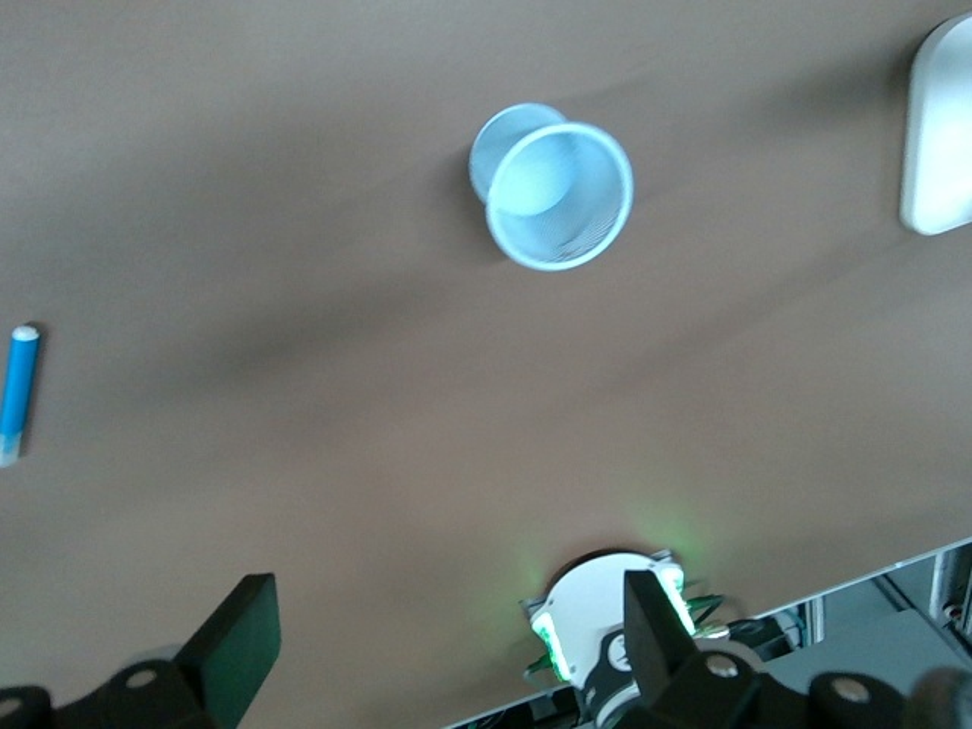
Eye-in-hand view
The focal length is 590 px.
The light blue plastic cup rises 97 mm from the table.
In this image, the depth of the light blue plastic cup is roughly 441 mm.
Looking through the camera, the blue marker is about 425 mm away.
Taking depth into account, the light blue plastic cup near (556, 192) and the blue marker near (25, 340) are 406 mm apart.
